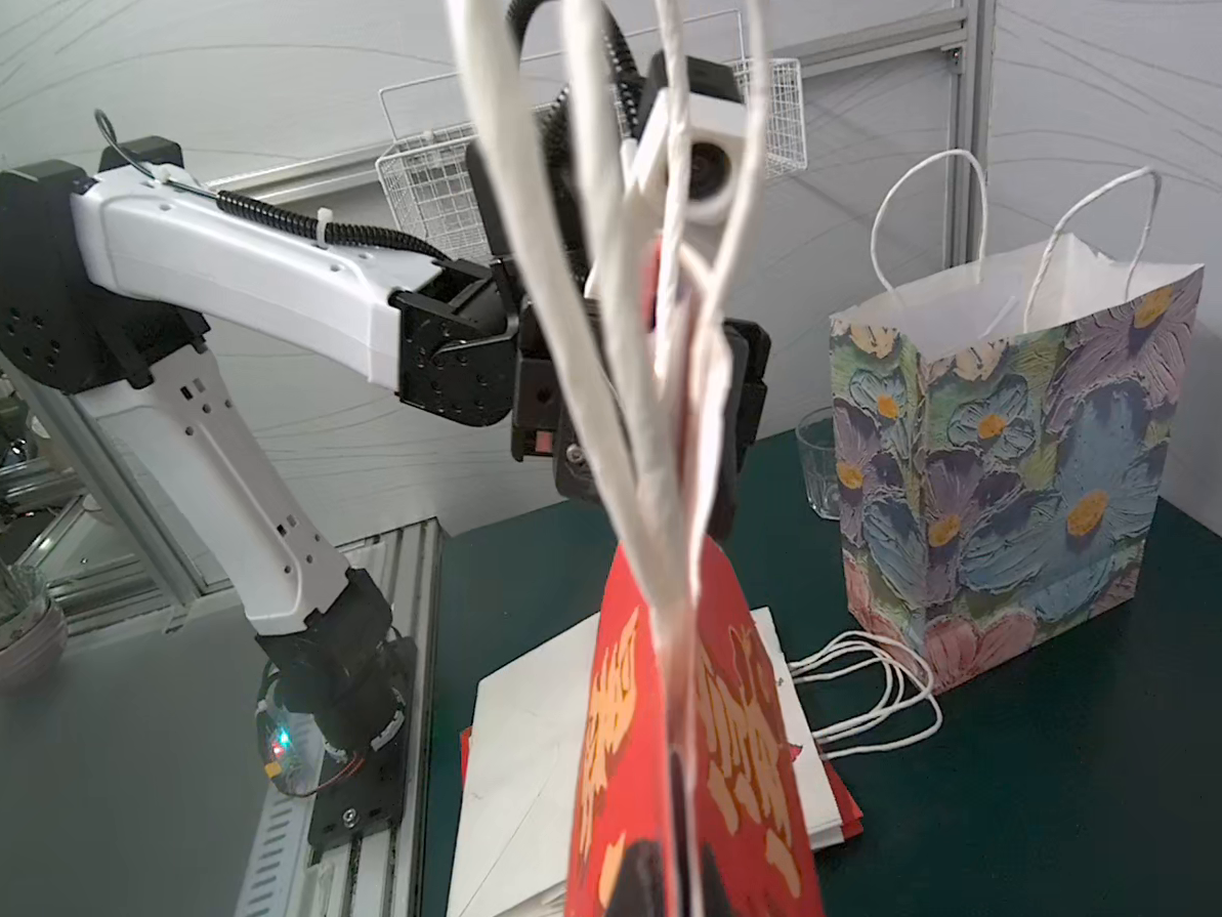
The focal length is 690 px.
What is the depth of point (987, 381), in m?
0.420
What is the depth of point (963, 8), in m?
0.739
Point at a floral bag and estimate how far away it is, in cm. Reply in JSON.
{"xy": [1013, 467], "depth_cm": 46.0}
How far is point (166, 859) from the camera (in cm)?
54.3
